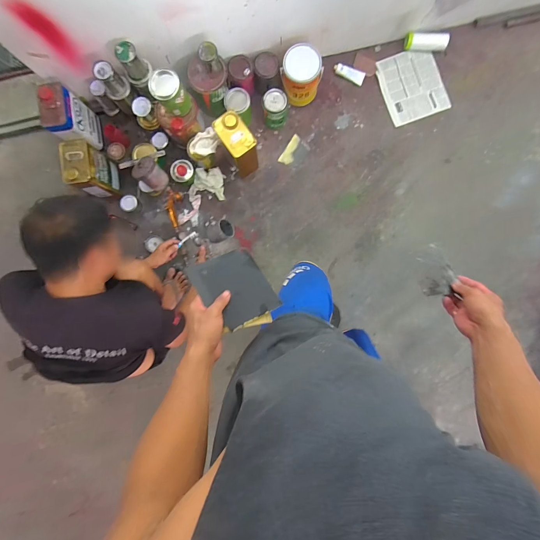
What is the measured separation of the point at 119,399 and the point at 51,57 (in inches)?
56.32

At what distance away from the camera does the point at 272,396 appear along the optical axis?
28.8 cm

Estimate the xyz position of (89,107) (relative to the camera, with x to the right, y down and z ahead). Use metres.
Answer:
(-0.795, -0.715, 1.254)

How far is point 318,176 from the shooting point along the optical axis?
1.315 metres

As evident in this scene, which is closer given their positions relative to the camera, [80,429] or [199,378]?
[199,378]

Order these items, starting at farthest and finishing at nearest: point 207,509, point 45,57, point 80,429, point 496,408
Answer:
point 80,429
point 45,57
point 496,408
point 207,509

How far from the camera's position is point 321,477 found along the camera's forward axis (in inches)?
7.28

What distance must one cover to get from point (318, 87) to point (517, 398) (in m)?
1.365

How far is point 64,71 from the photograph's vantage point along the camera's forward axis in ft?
3.727

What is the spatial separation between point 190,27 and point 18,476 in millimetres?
2117

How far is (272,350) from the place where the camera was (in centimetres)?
50.8

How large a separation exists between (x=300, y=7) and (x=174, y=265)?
1140 millimetres

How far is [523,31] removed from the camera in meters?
1.290

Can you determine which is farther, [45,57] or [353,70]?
[353,70]

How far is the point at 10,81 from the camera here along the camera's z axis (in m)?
1.337

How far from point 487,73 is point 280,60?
94.6 cm

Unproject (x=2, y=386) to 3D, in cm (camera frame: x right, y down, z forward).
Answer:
(-123.2, 53.8, 131.2)

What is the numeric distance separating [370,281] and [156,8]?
1314 millimetres

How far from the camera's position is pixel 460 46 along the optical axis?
1294 mm

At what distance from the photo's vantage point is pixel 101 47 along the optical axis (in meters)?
1.063

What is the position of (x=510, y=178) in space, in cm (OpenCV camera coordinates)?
(110.4, -42.0, 130.5)

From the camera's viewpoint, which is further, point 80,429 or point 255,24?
point 80,429

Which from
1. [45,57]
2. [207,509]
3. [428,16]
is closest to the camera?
[207,509]
